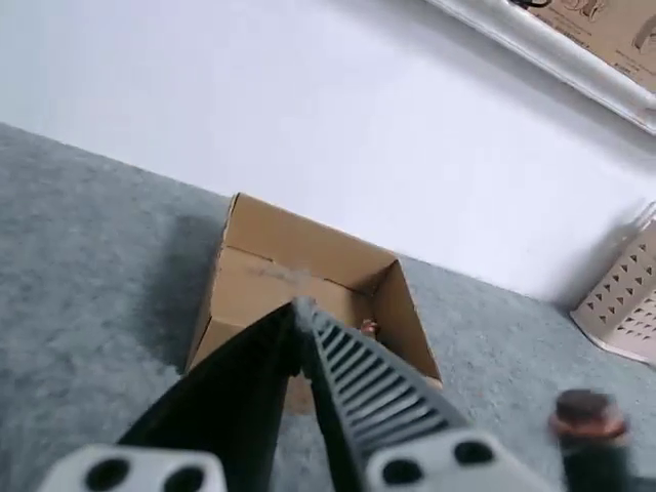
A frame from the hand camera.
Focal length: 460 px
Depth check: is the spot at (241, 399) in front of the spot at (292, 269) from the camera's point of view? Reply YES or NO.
YES
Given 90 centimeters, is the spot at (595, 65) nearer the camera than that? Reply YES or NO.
YES
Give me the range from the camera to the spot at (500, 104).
46.6 centimeters or so.
